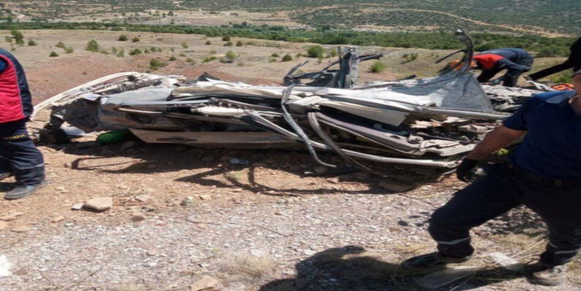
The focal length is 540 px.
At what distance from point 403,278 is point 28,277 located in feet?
8.21

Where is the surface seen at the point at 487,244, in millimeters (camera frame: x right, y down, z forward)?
(1426, 715, 3900)

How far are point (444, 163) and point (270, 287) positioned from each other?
238cm

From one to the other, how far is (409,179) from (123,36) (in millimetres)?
36380

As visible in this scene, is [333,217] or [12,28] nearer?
[333,217]

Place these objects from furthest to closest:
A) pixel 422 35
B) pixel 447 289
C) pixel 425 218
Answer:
pixel 422 35 → pixel 425 218 → pixel 447 289

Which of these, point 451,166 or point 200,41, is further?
point 200,41

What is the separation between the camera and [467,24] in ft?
240

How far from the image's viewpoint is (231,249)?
13.0 ft

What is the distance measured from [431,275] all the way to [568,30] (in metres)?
70.6

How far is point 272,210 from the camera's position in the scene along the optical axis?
184 inches

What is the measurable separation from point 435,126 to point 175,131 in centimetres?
285

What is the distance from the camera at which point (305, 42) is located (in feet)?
131

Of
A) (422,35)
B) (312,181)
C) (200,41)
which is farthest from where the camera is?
(422,35)

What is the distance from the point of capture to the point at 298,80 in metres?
7.78

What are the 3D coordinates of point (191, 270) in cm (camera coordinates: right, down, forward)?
(-67, 85, 365)

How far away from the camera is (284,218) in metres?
4.50

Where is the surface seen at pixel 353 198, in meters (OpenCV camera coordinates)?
(0.58, 0.48, 4.89)

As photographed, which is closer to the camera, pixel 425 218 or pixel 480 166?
pixel 425 218

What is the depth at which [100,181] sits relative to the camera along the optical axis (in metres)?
5.54

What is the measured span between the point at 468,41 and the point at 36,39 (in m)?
35.7

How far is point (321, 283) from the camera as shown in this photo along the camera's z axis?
11.3ft

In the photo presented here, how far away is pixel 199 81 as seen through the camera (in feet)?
23.3
